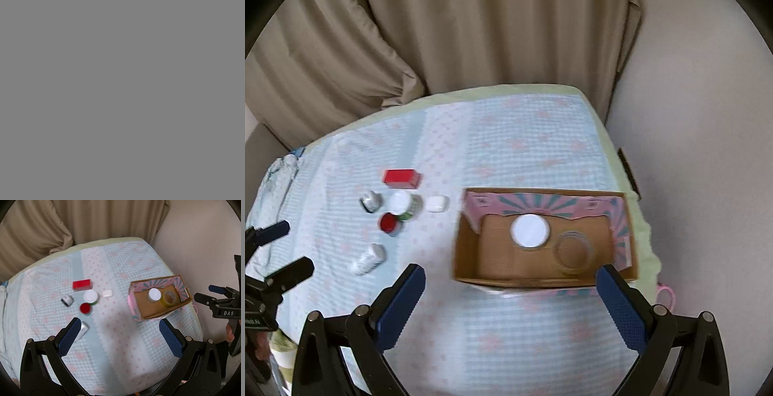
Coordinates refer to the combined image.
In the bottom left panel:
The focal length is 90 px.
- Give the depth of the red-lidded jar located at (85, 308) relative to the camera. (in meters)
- About 0.395 m.
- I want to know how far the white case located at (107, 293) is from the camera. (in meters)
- Depth: 0.465 m.
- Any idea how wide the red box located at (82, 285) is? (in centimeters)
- Maybe 5.4 cm.
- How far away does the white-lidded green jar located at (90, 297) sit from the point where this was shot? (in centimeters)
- Its depth is about 41.0 cm.
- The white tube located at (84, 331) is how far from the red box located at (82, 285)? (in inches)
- 9.0 in
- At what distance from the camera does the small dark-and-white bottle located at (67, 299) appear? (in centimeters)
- Looks like 39.6 cm.
